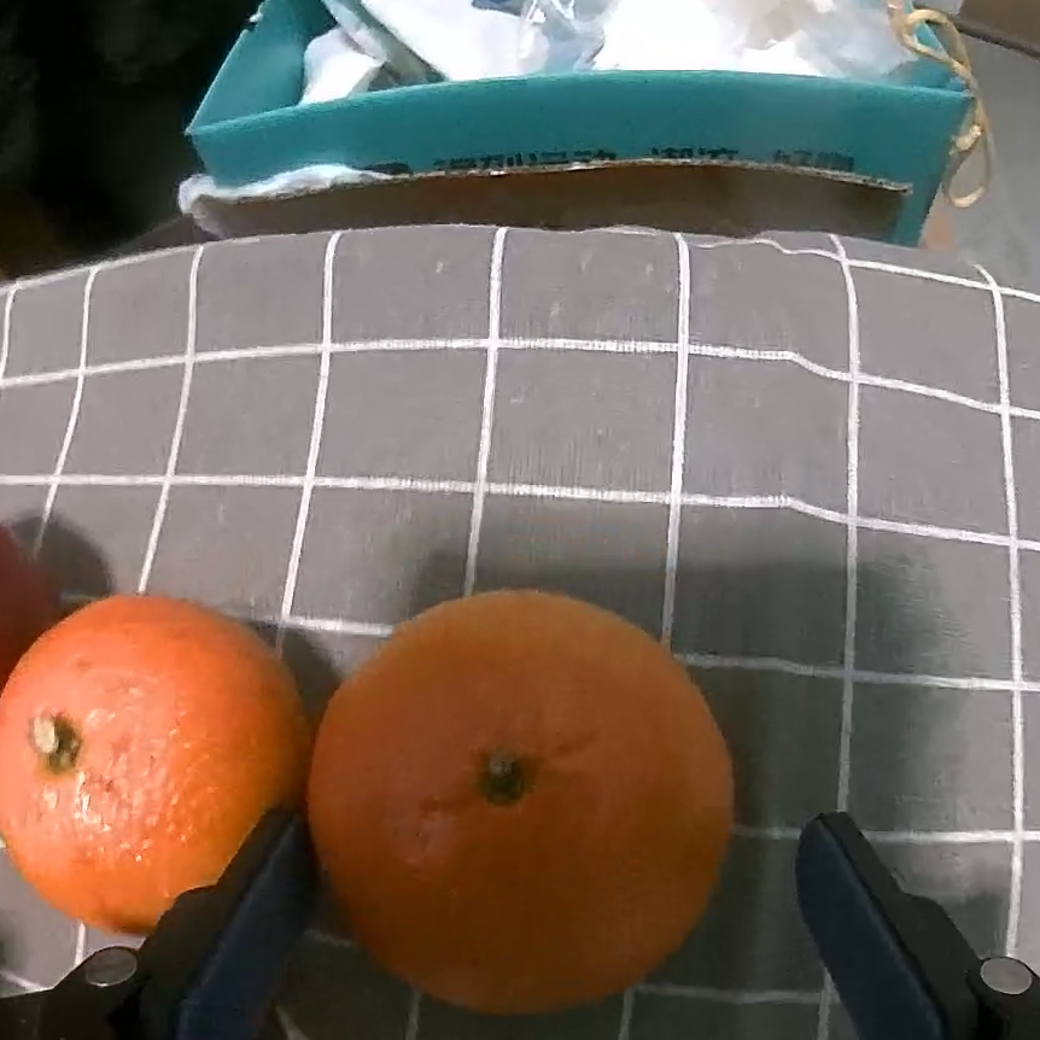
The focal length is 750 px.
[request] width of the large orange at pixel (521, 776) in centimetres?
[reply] 6.0 cm.
